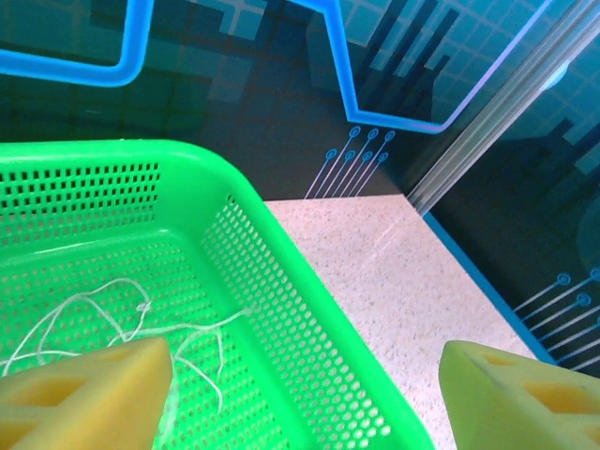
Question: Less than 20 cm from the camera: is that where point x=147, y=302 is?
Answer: No

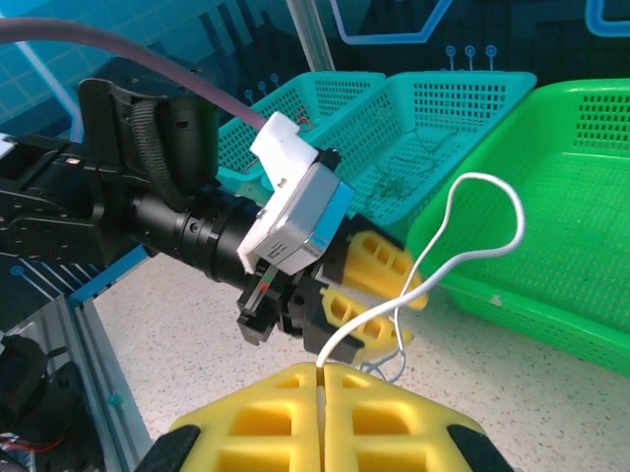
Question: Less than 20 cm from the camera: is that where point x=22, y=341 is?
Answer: No

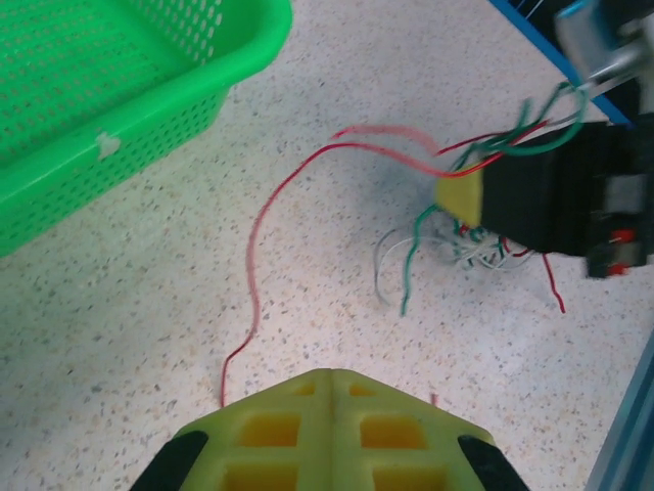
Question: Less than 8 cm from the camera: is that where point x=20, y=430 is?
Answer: No

